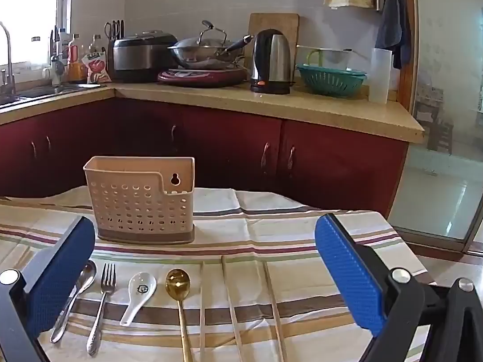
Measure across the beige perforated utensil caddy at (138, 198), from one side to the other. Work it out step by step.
Physical size ≈ 15.7 cm
Opposite edges: (138, 243), (139, 156)
Size in pixels = √((139 − 138)² + (243 − 156)²) = 87 px
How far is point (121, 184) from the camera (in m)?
0.422
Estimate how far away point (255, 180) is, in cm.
85.4
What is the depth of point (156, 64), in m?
1.206
